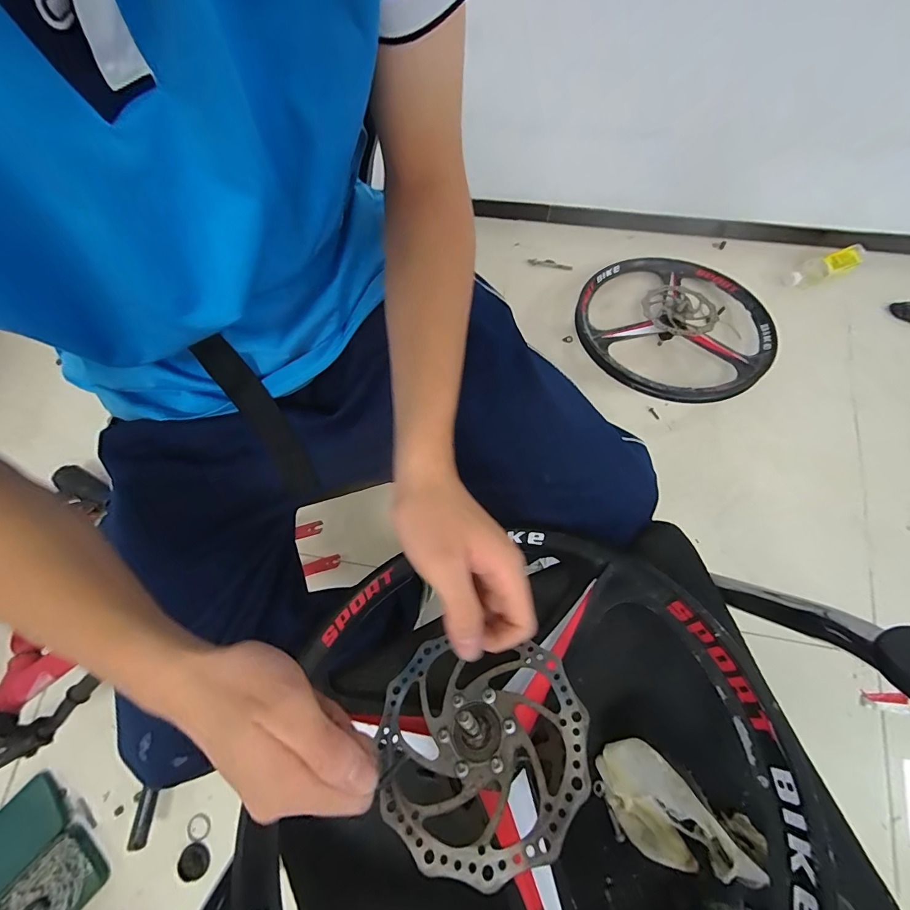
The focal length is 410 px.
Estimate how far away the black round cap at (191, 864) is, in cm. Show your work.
Opposite edges: (193, 841), (193, 882)
True size ≈ 7.4 cm
Size in pixels = 882 - 841 = 41 px
Depth = focal length × true size / size in pixels = 410 × 7.4 / 41 = 74.0 cm
